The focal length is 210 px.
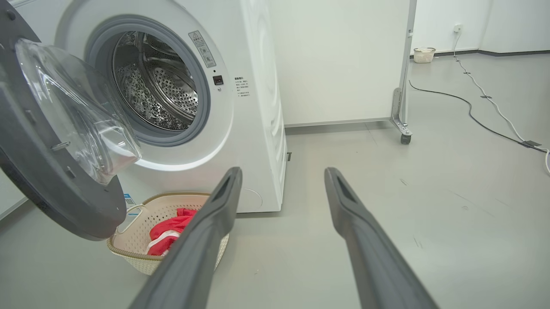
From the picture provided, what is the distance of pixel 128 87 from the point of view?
615mm

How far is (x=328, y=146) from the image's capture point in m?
0.995

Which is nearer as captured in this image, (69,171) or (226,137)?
(69,171)

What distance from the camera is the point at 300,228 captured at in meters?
0.614

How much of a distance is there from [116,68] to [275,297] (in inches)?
27.61

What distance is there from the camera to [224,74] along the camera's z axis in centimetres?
45.4

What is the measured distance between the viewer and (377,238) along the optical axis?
6.6 centimetres

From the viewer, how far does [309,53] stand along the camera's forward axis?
2.946 ft

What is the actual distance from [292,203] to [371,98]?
0.637 m

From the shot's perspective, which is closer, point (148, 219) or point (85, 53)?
point (85, 53)

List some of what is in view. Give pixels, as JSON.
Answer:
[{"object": "steel perforated drum", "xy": [159, 85]}]

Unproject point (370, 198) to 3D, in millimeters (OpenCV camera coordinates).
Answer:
(319, 150, 674)

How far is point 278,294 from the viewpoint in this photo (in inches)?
18.40

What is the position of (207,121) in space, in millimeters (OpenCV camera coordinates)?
(-158, -76, 524)

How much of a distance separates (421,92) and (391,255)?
69.40 inches

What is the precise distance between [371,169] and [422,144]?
12.02 inches

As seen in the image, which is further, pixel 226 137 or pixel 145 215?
pixel 145 215

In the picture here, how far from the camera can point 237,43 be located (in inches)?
16.01
